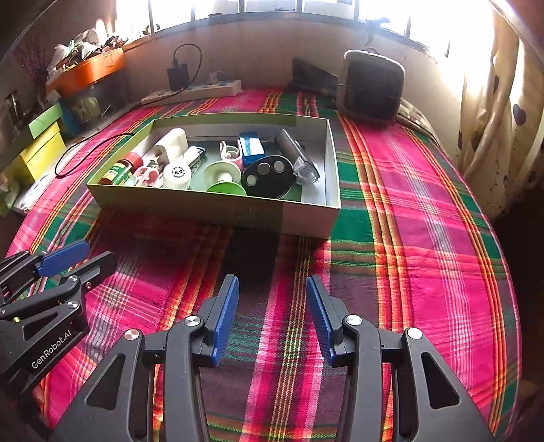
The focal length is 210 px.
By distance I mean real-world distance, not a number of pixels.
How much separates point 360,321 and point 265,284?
0.072 meters

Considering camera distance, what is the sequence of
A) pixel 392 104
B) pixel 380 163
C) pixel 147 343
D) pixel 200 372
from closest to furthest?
pixel 147 343
pixel 200 372
pixel 380 163
pixel 392 104

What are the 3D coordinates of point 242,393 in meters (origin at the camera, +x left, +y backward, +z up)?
(0.016, -0.090, -0.093)

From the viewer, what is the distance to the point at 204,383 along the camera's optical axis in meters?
0.092

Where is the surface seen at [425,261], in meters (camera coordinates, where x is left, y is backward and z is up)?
(-0.132, -0.141, -0.029)

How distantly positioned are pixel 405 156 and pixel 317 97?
0.833ft

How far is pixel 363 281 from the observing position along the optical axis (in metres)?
0.134

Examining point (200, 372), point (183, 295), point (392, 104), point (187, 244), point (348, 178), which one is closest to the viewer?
point (200, 372)

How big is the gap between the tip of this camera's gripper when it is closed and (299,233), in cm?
4.6

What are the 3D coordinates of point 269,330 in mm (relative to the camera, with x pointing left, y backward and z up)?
(1, -115, -61)

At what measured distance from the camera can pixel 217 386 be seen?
9.2cm

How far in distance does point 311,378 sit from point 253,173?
0.525ft

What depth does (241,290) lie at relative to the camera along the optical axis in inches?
5.18

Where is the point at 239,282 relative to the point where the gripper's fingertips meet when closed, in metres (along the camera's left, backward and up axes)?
(0.022, -0.006, 0.001)

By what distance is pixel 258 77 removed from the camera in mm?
436

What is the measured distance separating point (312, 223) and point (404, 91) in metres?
0.529

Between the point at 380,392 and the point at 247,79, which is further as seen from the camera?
the point at 247,79

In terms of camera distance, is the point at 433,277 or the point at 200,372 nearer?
the point at 200,372

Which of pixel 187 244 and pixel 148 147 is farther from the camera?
pixel 148 147

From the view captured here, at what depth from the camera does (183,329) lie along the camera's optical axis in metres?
0.070

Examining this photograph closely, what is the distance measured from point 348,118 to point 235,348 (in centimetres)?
37.5

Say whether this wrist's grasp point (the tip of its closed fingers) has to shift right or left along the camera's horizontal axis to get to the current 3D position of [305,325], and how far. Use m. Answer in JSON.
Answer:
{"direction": "right", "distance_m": 0.020}

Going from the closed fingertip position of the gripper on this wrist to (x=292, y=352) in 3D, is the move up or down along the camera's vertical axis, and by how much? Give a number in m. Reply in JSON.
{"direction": "down", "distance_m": 0.036}

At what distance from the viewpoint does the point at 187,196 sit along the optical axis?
0.140 metres

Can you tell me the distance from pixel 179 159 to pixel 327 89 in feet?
1.259

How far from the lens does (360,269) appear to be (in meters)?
0.140

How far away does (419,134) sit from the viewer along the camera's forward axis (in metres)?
0.321
